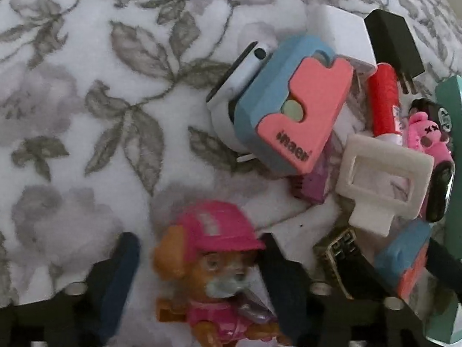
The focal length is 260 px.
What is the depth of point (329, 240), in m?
0.123
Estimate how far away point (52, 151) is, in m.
0.124
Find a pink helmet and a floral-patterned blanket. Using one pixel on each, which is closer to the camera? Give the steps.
Pink helmet: at (214, 225), depth ~ 10.0 cm
Floral-patterned blanket: at (31, 115), depth ~ 12.7 cm
Depths: 10.0 < 12.7
Closer to the camera: pink helmet
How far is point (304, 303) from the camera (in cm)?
6.9
